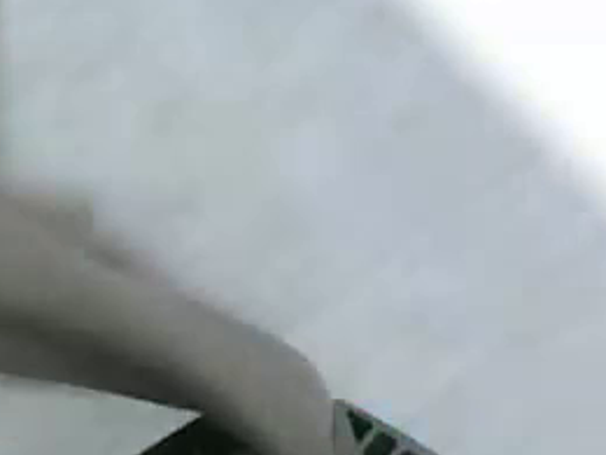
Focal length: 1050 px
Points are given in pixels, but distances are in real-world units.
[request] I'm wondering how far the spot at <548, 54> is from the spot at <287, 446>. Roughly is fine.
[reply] 45 centimetres or so.
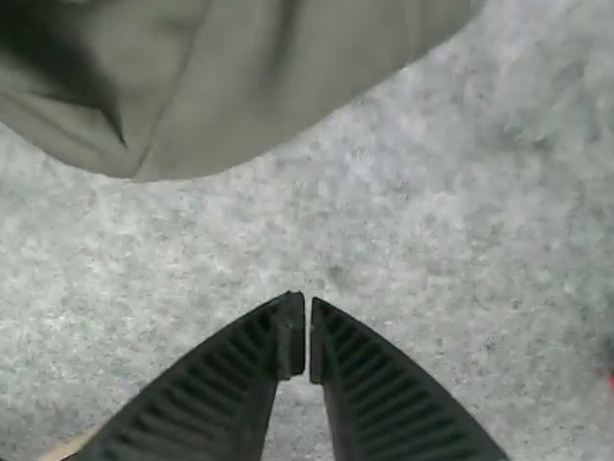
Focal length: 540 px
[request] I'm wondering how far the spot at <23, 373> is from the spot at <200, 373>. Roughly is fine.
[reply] 16 centimetres or so.
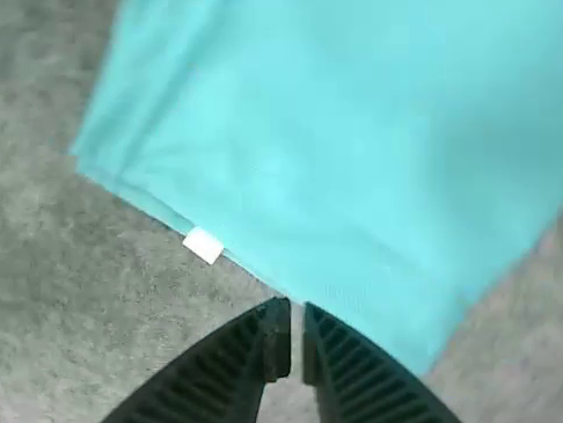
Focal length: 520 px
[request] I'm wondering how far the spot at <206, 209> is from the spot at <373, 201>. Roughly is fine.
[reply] 7 centimetres or so.
